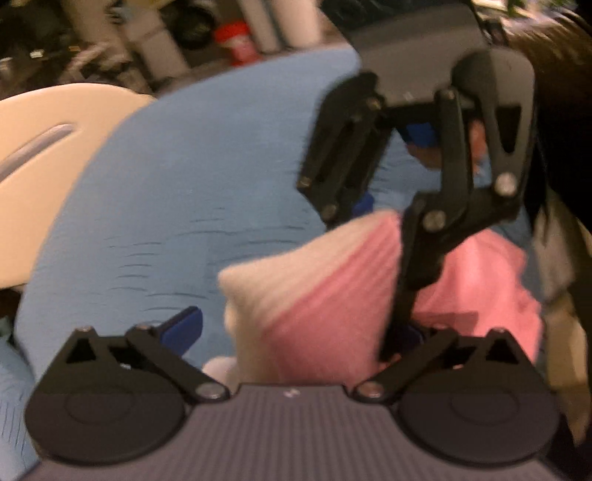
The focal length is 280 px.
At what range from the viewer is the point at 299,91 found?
0.436 m

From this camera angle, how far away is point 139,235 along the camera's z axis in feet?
1.248

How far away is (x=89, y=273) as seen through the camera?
393 millimetres

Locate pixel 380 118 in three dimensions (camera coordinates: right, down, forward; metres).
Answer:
(0.043, -0.062, 0.119)

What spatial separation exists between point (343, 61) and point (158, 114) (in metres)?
0.507

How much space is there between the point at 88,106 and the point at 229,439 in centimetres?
110.5

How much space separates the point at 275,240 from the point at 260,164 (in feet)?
0.421

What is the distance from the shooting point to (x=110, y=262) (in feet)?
1.251

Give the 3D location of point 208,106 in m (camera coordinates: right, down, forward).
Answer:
(-0.180, -0.301, 0.529)

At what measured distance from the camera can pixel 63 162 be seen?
2.131 feet

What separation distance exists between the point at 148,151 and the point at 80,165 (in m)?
0.439

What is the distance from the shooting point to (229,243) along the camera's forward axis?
30.6 centimetres

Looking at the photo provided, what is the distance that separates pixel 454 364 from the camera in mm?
80

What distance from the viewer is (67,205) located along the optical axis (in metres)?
0.606

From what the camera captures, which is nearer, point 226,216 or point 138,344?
point 138,344

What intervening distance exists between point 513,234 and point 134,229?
0.500 metres

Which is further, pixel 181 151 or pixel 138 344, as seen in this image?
pixel 181 151

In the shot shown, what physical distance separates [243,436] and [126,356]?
0.203 feet

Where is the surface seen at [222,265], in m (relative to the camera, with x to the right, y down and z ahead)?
(-0.076, 0.021, 0.295)

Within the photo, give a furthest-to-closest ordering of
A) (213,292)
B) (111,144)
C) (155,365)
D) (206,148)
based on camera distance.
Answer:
(111,144) > (206,148) > (213,292) > (155,365)

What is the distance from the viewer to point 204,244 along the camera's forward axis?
0.320 metres

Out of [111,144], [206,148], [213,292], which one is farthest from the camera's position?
[111,144]

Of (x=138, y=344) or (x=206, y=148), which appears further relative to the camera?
(x=206, y=148)
